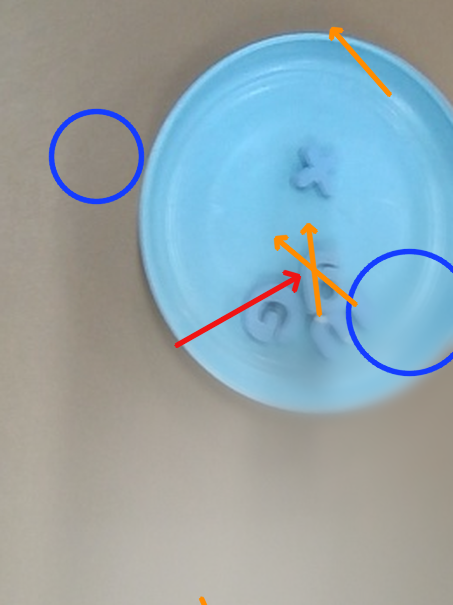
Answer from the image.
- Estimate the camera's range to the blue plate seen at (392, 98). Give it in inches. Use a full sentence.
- From where the picture was taken, the blue plate seen at (392, 98) is about 14.3 inches away.
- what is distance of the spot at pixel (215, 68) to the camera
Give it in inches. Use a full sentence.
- From the look of it, the spot at pixel (215, 68) is 12.7 inches from the camera.
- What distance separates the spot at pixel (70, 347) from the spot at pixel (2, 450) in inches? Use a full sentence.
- Measured in 3D, the distance from the spot at pixel (70, 347) to the spot at pixel (2, 450) is 2.2 inches.
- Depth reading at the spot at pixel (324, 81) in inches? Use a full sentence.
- The estimated depth of the spot at pixel (324, 81) from the camera is 14.1 inches.
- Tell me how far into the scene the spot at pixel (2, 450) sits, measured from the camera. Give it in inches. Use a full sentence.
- From the viewpoint of this photo, the spot at pixel (2, 450) is 13.3 inches away.
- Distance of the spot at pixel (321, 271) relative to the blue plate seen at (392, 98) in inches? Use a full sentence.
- The distance separating the blue plate seen at (392, 98) and the spot at pixel (321, 271) is roughly 4.2 inches.
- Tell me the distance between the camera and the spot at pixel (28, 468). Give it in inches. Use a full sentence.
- The z-distance from the camera to the spot at pixel (28, 468) is 13.4 inches.
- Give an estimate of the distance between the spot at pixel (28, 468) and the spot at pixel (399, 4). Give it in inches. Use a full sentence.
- Going straight from the spot at pixel (28, 468) to the spot at pixel (399, 4) covers 12.7 inches.
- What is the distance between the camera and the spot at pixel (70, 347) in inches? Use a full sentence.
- Measured from the camera, the spot at pixel (70, 347) is 13.4 inches away.
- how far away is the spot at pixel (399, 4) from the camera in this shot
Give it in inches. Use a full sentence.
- The spot at pixel (399, 4) is at a depth of 14.8 inches.
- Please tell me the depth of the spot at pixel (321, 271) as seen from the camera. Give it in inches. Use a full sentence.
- The camera sees the spot at pixel (321, 271) at a depth of 14.2 inches.
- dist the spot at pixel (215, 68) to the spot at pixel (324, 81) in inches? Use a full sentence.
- Going straight from the spot at pixel (215, 68) to the spot at pixel (324, 81) covers 2.7 inches.
